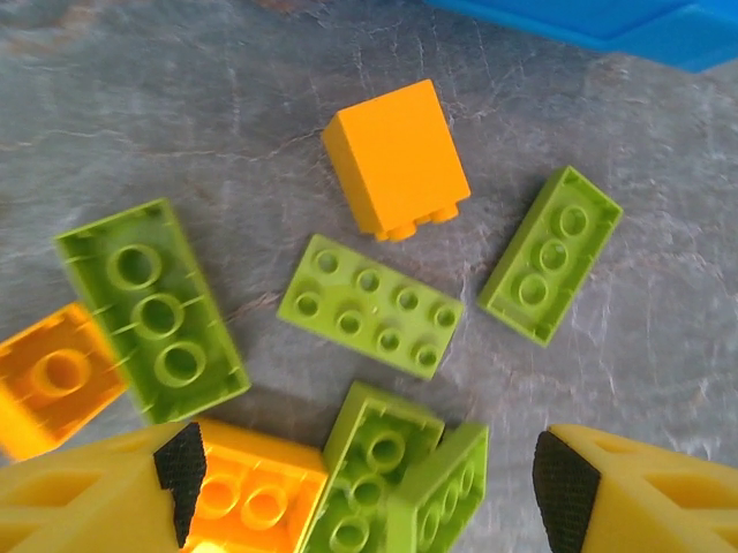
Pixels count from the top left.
Straight-line distance from the fingertips of the gripper to the small square orange plastic brick near (390, 149): greater than 6 centimeters?
[A] Yes
[B] No
[A]
Going by the picture alone, is the small square orange plastic brick near (390, 149) up or down from the lime green plastic brick near (132, 267)? Select one.
[A] down
[B] up
[B]
Which direction, right or left, would a robot push the small square orange plastic brick near (390, 149) to get it to the lime green plastic brick near (132, 267)?
[A] right
[B] left
[B]
Is the gripper's fingertip position past the lime green plastic brick near (132, 267) after moving 10 centimeters forward?
[A] No
[B] Yes
[B]
